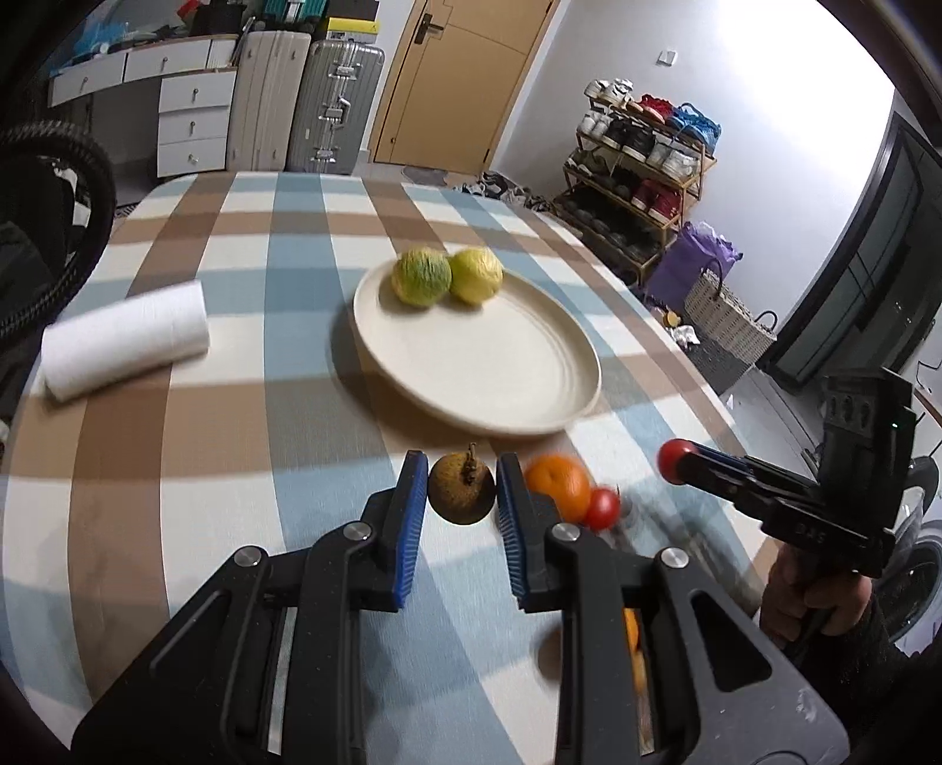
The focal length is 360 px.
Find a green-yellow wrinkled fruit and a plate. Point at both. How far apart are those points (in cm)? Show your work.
Green-yellow wrinkled fruit: at (420, 272), depth ≈ 26.8 cm
Plate: at (511, 365), depth ≈ 28.6 cm
Difference across the image ≈ 10.0 cm
Depth difference = 28.6 - 26.8 = 1.8 cm
Straight-line distance = sqrt(difference across the image^2 + depth difference^2) = sqrt(10.0^2 + 1.8^2) = 10.2 cm
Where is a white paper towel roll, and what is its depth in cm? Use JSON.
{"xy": [165, 322], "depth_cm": 15.9}
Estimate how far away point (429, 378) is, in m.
0.244
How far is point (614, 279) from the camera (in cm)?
54.0
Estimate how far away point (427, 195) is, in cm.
52.0
